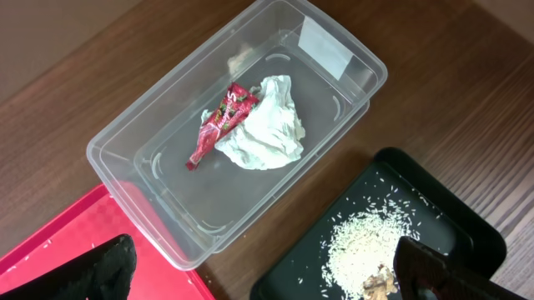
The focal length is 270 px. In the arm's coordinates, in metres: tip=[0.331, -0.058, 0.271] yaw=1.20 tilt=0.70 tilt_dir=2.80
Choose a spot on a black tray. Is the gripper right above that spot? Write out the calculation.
Black tray: pixel (456, 232)
Where the gripper would land: (270, 230)
Offset right in the image ≈ 0.251 m
Offset up in the image ≈ -0.002 m
Image right, in the arm's axes = (cos(yaw), sin(yaw)) = (cos(1.20), sin(1.20)) = (0.362, 0.932)
Image up, in the arm's axes = (-sin(yaw), cos(yaw)) = (-0.932, 0.362)
Move = offset right × image right + offset up × image up = 0.251 × (0.362, 0.932) + (-0.002) × (-0.932, 0.362) = (0.093, 0.233) m
Goal = tip + move = (0.331, -0.058) + (0.093, 0.233) = (0.424, 0.175) m
Distance to move = √(0.093² + 0.233²) = 0.251 m
Lined up (within 0.02 m)? 0.251 ≥ 0.02, so no
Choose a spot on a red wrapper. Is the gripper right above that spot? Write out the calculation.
Red wrapper: pixel (239, 101)
Where the gripper would land: (270, 230)
Offset right in the image ≈ -0.043 m
Offset up in the image ≈ 0.174 m
Image right, in the arm's axes = (cos(yaw), sin(yaw)) = (cos(1.20), sin(1.20)) = (0.362, 0.932)
Image up, in the arm's axes = (-sin(yaw), cos(yaw)) = (-0.932, 0.362)
Move = offset right × image right + offset up × image up = -0.043 × (0.362, 0.932) + 0.174 × (-0.932, 0.362) = (-0.178, 0.023) m
Goal = tip + move = (0.331, -0.058) + (-0.178, 0.023) = (0.153, -0.035) m
Distance to move = √((-0.178)² + 0.023²) = 0.179 m
Lined up (within 0.02 m)? 0.179 ≥ 0.02, so no
